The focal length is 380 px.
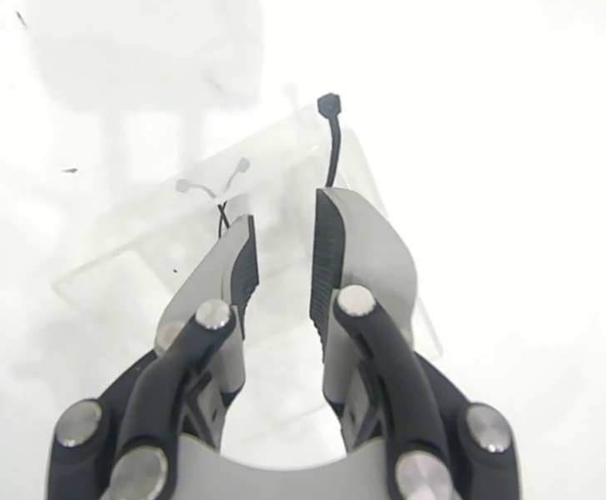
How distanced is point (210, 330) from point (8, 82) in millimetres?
105

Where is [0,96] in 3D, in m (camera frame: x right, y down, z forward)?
(-0.097, -0.049, 0.110)

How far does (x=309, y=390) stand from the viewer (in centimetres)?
20.2

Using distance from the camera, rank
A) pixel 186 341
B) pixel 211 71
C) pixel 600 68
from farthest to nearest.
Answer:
pixel 600 68
pixel 211 71
pixel 186 341

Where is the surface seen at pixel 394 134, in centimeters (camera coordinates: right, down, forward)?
(3.5, -4.5, 14.1)

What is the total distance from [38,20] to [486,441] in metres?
0.155

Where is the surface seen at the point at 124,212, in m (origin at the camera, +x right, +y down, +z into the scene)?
(-0.068, -0.015, 0.137)

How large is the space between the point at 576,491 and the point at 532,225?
245 millimetres

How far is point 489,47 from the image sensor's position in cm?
13.1

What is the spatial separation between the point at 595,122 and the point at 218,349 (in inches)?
6.81

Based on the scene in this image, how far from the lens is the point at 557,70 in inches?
5.52

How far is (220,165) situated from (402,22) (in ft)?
0.264

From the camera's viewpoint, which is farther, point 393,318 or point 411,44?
point 411,44

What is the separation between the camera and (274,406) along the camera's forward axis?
0.203 metres

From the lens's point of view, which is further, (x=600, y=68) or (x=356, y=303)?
(x=600, y=68)

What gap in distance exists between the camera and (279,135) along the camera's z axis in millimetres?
133

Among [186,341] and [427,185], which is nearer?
[186,341]

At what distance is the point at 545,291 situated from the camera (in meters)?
0.198

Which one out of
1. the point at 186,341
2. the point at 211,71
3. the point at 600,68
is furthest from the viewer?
the point at 600,68

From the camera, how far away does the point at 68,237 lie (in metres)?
0.138

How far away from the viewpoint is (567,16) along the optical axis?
0.429ft

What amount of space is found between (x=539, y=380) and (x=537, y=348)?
2.8 cm

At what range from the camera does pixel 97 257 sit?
0.472ft
